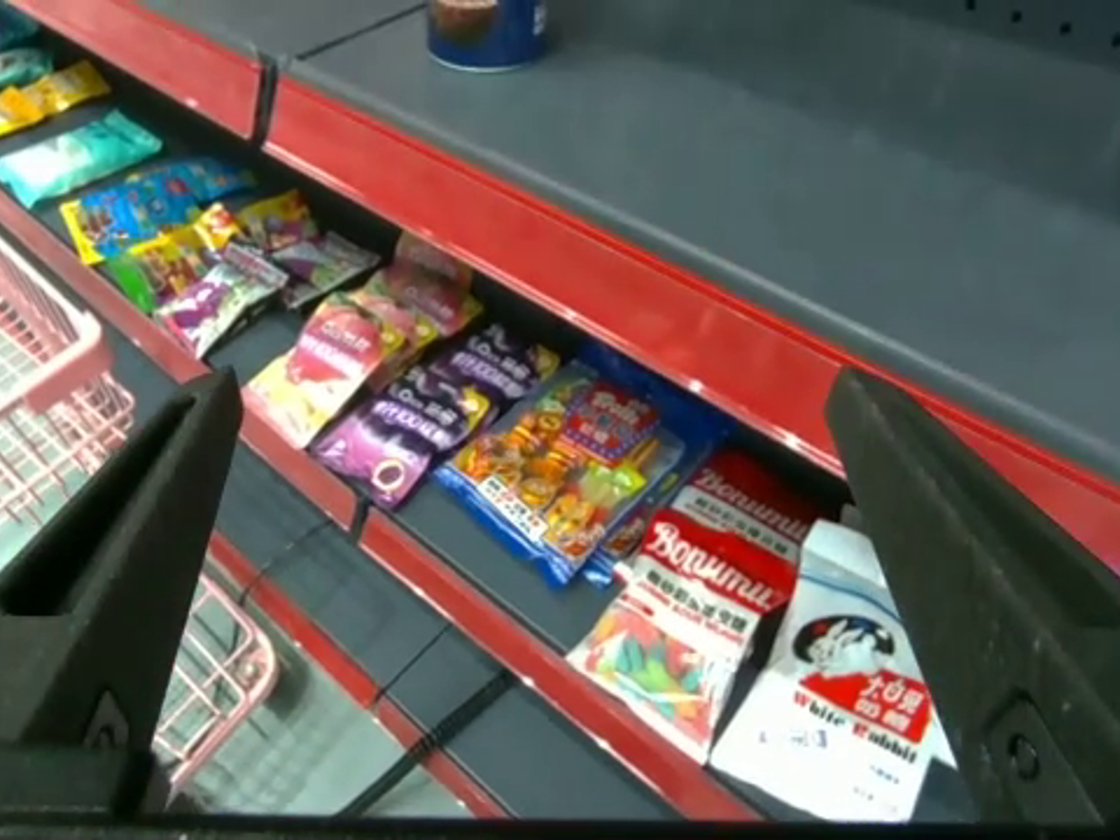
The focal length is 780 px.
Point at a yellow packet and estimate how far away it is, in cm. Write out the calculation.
Position in the image: (71, 85)
Edge pixels: (33, 102), (99, 74)
Size in pixels = sqrt((99 - 33)**2 + (102 - 74)**2) = 72 px
Actual size ~ 11.4 cm
Distance = focal length * actual size / size in pixels = 780 * 11.4 / 72 = 123.5 cm
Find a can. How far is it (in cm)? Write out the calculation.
Position in the image: (470, 43)
Edge pixels: (428, 36), (544, 36)
Size in pixels = 544 - 428 = 116 px
Actual size ~ 6.0 cm
Distance = focal length * actual size / size in pixels = 780 * 6.0 / 116 = 40.3 cm
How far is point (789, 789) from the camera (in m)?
0.556
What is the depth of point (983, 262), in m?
0.309
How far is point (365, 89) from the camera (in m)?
0.397
